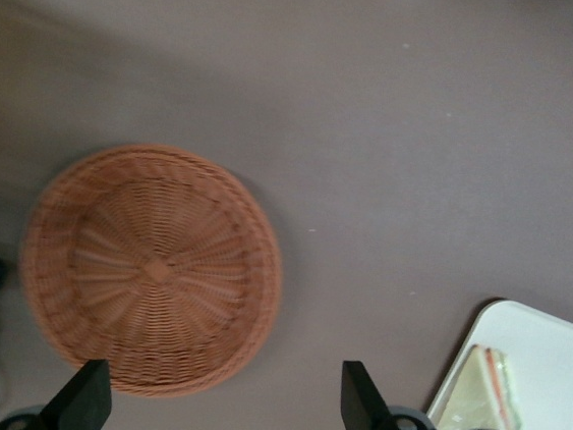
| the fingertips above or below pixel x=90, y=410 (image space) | above |
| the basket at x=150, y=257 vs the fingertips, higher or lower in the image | higher |
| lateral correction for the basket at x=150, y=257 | left |
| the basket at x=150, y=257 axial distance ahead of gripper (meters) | 0.32 |
